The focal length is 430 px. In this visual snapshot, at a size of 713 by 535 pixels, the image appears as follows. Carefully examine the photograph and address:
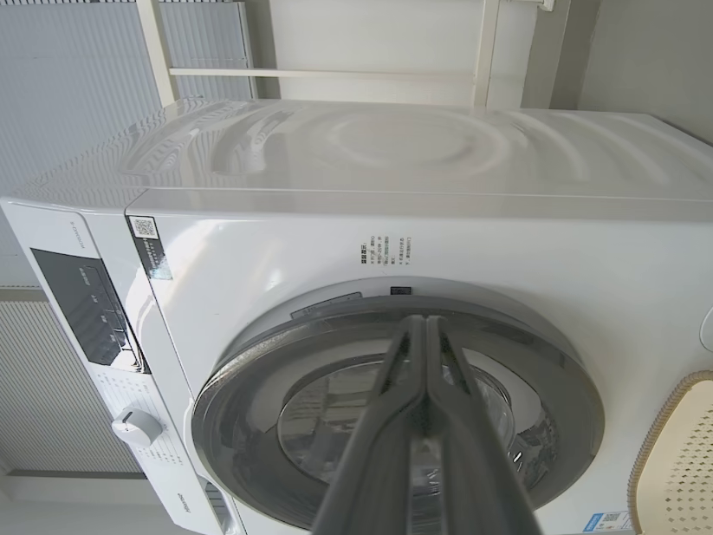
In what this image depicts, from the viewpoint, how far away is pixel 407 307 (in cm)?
35.7

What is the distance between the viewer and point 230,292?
0.413 m

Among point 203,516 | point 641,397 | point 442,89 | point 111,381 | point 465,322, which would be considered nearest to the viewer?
point 465,322

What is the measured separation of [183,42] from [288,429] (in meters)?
0.947

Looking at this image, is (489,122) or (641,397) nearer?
(641,397)

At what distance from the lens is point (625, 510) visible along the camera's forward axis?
23.09 inches

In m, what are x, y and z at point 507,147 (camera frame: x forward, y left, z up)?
(0.484, -0.180, 0.143)

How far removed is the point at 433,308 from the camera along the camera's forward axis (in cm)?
35.6

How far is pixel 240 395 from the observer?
432 millimetres

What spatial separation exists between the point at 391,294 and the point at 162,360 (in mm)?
258

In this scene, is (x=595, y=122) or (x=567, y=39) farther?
(x=567, y=39)

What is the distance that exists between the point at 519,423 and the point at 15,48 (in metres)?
1.353

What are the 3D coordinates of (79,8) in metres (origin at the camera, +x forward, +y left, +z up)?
(0.995, 0.625, 0.586)

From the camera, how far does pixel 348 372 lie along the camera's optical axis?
0.454 m

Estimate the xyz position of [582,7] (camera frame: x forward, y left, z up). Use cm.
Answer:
(78.0, -45.4, 52.7)

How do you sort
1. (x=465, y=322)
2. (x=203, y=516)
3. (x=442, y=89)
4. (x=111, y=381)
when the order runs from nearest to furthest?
(x=465, y=322) < (x=111, y=381) < (x=203, y=516) < (x=442, y=89)

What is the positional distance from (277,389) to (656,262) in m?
0.384

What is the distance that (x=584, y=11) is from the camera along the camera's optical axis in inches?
30.81

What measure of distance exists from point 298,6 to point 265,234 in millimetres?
830

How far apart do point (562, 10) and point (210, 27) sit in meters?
0.787

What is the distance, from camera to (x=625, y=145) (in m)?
0.488

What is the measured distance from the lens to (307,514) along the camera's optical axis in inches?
22.35

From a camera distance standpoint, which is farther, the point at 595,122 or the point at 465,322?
the point at 595,122
